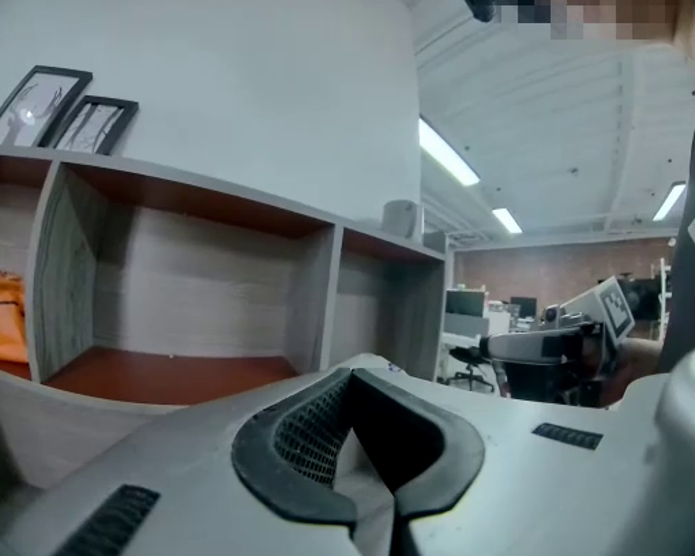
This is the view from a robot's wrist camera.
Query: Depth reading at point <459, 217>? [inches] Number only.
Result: 144.3
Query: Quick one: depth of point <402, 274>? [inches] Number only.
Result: 18.4
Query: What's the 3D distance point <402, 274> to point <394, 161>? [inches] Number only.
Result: 11.6
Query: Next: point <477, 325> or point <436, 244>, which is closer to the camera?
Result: point <436, 244>
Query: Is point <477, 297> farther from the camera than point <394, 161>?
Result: Yes
